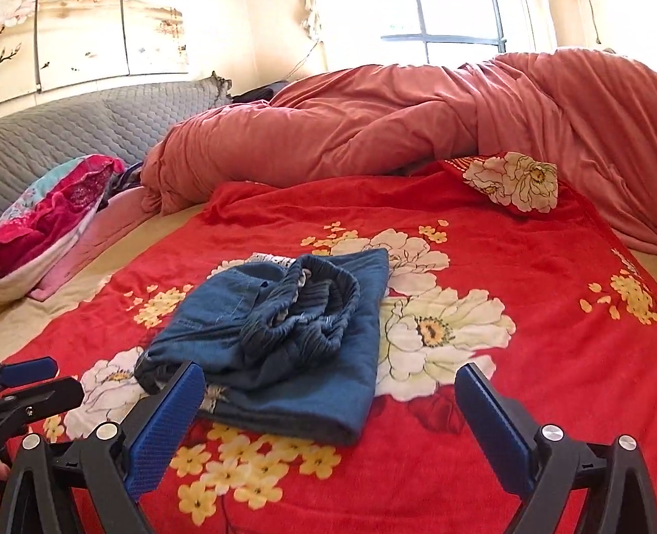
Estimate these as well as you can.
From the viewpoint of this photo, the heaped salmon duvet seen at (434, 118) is 49.8 centimetres away.
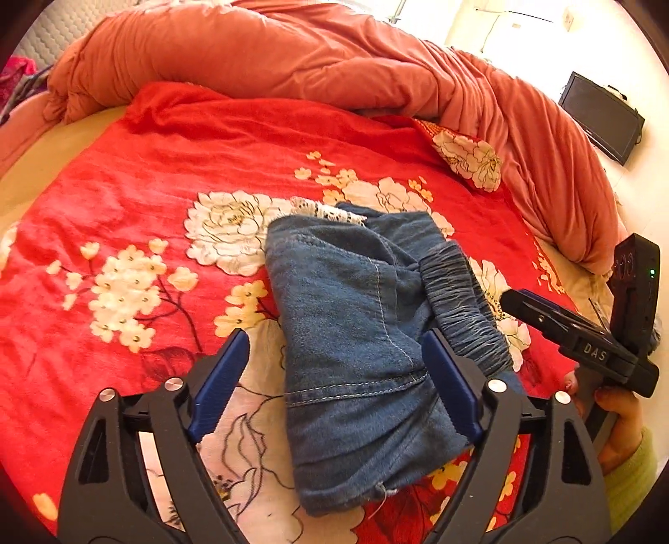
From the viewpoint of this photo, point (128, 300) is 13.8 centimetres away.
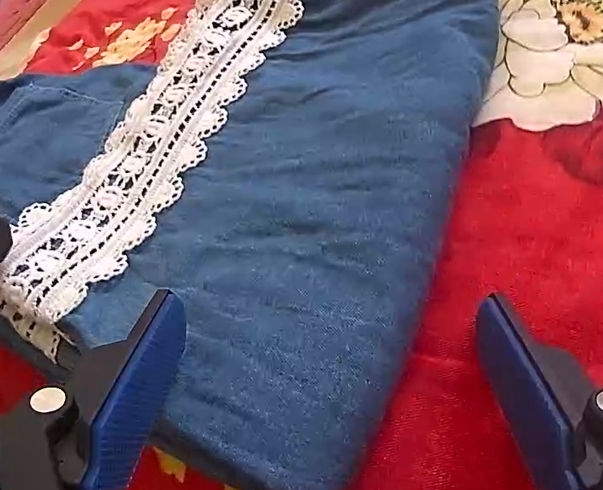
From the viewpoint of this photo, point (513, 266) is 13.2 centimetres away.
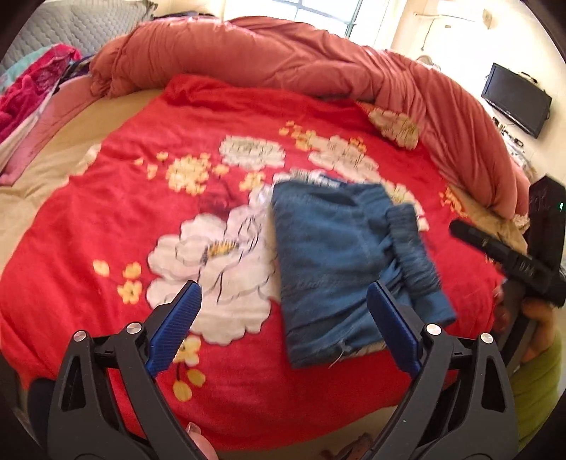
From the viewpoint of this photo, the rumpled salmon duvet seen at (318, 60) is 52.1 centimetres away.
